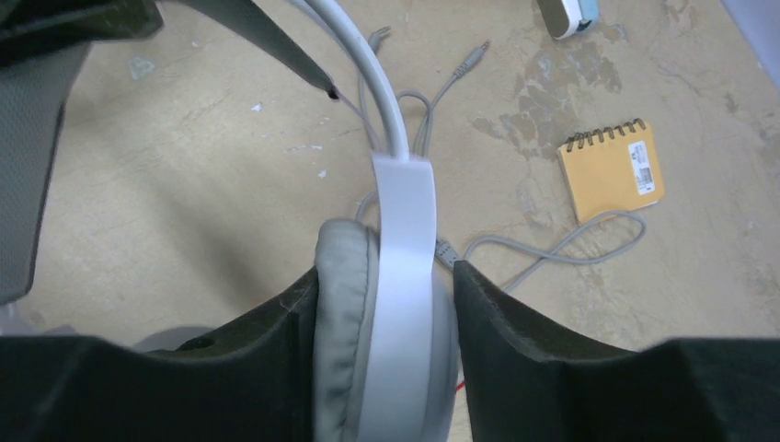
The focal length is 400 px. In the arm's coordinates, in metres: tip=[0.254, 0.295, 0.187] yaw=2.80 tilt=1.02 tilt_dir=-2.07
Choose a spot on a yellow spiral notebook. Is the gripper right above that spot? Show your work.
Yellow spiral notebook: pixel (608, 157)
Where the gripper would land: (393, 268)
Gap right in the image: about 0.251 m
Gap up in the image: about 0.105 m
Image right, in the arm's axes = (cos(yaw), sin(yaw)) = (cos(2.80), sin(2.80)) = (-0.942, 0.335)
Image up, in the arm's axes = (-sin(yaw), cos(yaw)) = (-0.335, -0.942)
Move = gap right * image right + gap up * image up = 0.251 * (-0.942, 0.335) + 0.105 * (-0.335, -0.942) = (-0.272, -0.015) m
Target = tip + move = (0.254, 0.295) + (-0.272, -0.015) = (-0.018, 0.280) m
Length of the move = sqrt((-0.272)^2 + (-0.015)^2) = 0.272 m
Lined up (within 0.02 m)? 0.272 >= 0.02, so no
